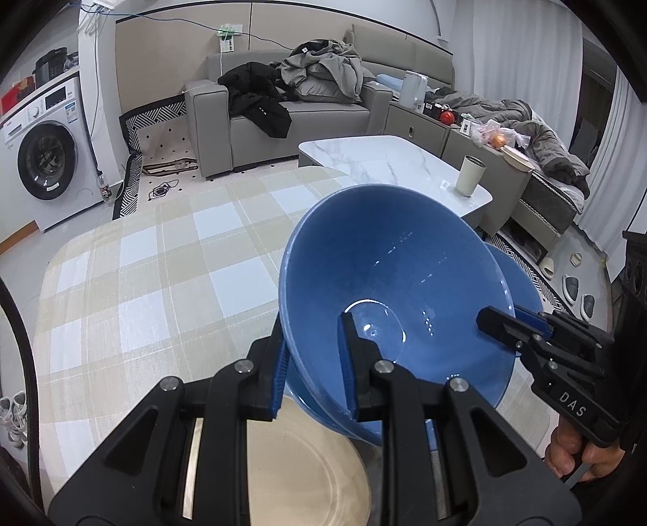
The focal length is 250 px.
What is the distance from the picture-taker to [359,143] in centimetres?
132.2

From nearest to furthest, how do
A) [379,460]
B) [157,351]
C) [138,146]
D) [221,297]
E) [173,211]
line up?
1. [379,460]
2. [157,351]
3. [221,297]
4. [173,211]
5. [138,146]

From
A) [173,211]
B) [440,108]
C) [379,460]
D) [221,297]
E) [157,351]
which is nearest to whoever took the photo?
[379,460]

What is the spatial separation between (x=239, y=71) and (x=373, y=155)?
133.2 cm

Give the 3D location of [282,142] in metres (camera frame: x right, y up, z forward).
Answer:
(-0.257, 0.956, 1.929)

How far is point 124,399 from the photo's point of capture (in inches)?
9.61

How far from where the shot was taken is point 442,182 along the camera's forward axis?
1.078m

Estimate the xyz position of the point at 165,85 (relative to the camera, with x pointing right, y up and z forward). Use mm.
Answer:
(-1478, 1712, 1717)

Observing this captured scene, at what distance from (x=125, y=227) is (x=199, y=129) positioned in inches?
52.63

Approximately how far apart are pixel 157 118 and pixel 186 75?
0.541 m

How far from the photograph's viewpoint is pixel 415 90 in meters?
1.658

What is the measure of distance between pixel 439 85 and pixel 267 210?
4.259 m

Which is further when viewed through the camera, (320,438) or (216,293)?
(216,293)

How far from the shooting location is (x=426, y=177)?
1.088 metres

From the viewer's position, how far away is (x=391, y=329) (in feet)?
0.698

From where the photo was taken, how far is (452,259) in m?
0.209

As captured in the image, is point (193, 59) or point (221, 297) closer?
point (221, 297)

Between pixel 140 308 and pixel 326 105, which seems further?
pixel 326 105

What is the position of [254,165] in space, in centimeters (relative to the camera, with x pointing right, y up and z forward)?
(-48.8, 77.1, 196.9)

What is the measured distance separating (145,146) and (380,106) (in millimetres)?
2521

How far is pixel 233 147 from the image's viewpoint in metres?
1.735

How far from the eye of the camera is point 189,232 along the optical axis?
50.6 cm

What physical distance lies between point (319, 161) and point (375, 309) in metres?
0.973
